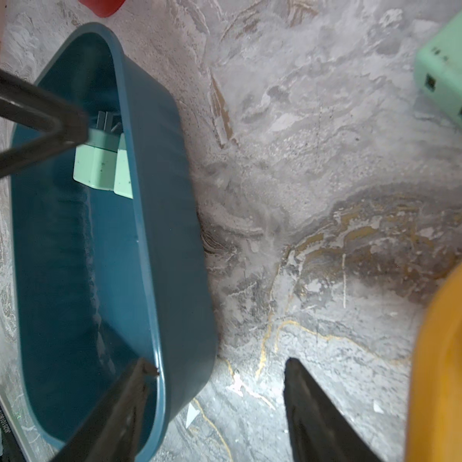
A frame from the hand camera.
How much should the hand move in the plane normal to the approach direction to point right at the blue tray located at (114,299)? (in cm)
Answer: The gripper should go 10.1 centimeters to the left and 7.6 centimeters down.
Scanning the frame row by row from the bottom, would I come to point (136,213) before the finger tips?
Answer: No.
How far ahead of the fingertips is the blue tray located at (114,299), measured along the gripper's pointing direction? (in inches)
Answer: Around 5.0 inches forward.
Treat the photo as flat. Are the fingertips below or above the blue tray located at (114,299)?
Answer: The fingertips appear below the blue tray located at (114,299) in the photo.
